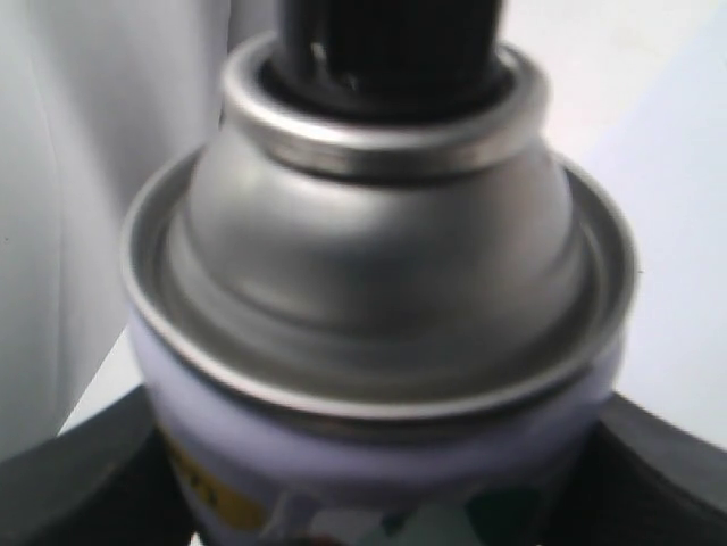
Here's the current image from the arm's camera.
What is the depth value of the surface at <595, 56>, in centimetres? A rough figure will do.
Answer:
Approximately 25 centimetres
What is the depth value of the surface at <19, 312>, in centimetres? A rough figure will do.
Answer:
Approximately 74 centimetres
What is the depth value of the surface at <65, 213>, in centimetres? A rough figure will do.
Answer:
Approximately 69 centimetres
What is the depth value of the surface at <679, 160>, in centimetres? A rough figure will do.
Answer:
Approximately 21 centimetres
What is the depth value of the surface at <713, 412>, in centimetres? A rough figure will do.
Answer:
Approximately 18 centimetres
